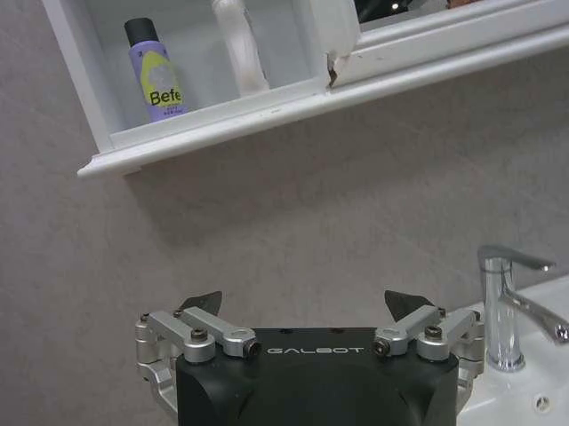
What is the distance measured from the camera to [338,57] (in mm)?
275

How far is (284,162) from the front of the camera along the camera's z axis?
14.53 inches

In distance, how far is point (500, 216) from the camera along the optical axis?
0.411 m

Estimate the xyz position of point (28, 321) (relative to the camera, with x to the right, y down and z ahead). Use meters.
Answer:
(-0.266, 0.108, 0.357)

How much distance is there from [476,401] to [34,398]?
47.1cm

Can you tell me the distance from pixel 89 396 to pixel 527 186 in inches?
21.79

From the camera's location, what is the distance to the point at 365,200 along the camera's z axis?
0.387 m

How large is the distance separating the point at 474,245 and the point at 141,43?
40.5 centimetres

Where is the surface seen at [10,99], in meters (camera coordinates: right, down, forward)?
(-0.260, -0.111, 0.325)

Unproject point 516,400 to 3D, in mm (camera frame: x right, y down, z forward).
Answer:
(237, 189, 356)

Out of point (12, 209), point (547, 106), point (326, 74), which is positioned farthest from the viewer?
point (547, 106)

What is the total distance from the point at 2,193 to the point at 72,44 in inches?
6.68

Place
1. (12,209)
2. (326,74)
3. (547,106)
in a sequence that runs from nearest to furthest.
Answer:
(326,74), (12,209), (547,106)

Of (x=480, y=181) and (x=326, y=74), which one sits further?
(x=480, y=181)

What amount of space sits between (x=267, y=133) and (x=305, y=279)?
0.537 ft

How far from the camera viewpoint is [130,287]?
1.201 ft

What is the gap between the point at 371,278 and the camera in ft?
1.314

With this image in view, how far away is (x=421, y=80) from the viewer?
0.292 m

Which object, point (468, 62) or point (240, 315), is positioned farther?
point (240, 315)

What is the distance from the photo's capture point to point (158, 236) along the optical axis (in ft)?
1.189

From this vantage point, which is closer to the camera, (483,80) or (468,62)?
(468,62)

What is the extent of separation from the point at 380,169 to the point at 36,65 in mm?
356

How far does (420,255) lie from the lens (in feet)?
1.326
